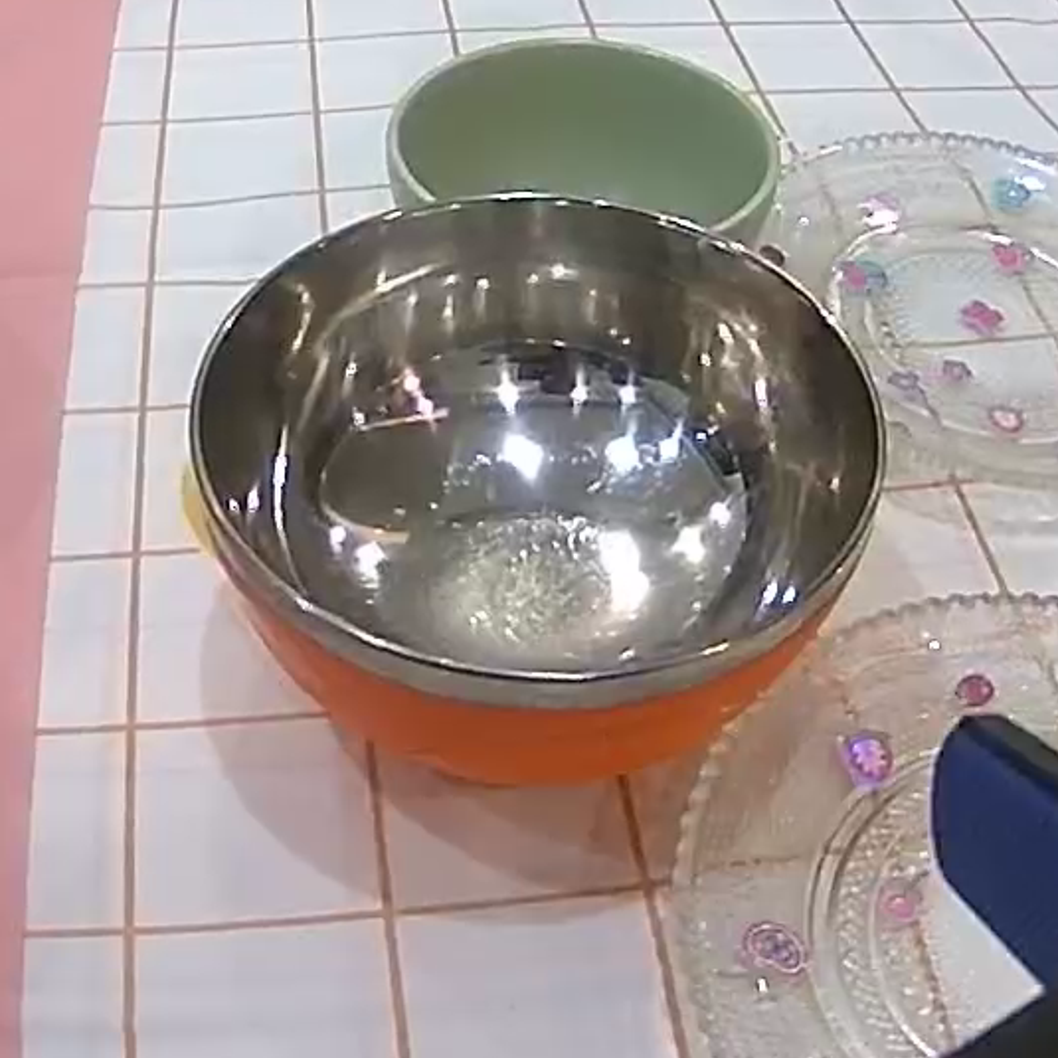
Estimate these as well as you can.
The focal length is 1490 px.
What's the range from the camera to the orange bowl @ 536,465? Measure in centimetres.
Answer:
30.3 cm
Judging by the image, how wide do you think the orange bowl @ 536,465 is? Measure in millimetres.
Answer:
124 mm
